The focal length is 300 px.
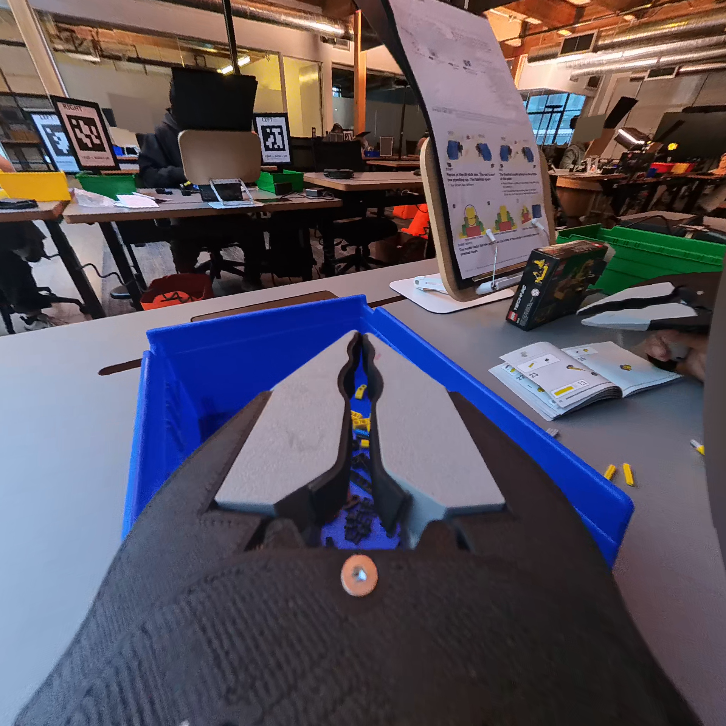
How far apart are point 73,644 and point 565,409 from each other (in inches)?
15.52

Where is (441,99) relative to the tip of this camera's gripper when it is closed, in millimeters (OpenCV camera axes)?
(110, -354, 274)

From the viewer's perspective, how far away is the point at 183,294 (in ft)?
5.241

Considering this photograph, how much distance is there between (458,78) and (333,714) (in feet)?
2.141

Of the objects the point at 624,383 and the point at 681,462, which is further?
the point at 624,383

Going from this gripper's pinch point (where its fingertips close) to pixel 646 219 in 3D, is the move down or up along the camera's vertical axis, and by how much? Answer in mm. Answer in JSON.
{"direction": "up", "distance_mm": 439}

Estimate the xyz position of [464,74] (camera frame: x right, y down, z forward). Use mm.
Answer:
(158, -448, 473)

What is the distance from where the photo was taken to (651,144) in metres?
3.377

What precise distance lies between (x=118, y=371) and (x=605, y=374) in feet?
2.053

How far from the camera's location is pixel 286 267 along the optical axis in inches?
91.92

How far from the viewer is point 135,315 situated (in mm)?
496

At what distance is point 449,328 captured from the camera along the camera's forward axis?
0.504 meters

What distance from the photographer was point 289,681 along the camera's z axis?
0.040 m

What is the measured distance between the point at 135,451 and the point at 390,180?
213.1 centimetres

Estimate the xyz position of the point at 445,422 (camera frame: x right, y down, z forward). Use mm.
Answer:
(23, 17, 85)

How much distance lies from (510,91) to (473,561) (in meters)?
0.744

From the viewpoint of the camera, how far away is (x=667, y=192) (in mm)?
4742

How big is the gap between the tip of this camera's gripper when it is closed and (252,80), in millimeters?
1507

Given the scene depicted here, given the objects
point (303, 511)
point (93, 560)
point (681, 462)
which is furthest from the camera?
point (681, 462)

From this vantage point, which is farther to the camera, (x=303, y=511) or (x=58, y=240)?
(x=58, y=240)

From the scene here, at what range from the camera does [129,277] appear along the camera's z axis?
5.376ft

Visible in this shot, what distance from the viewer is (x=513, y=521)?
0.201 ft

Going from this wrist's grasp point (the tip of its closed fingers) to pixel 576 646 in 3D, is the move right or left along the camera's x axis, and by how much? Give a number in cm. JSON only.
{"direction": "right", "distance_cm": 3.0}

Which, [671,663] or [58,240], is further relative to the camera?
[58,240]

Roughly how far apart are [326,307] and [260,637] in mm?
302

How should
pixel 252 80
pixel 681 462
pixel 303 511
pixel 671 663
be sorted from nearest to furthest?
pixel 303 511
pixel 671 663
pixel 681 462
pixel 252 80

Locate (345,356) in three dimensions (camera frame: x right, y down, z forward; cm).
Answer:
(-0.7, -0.3, 11.3)
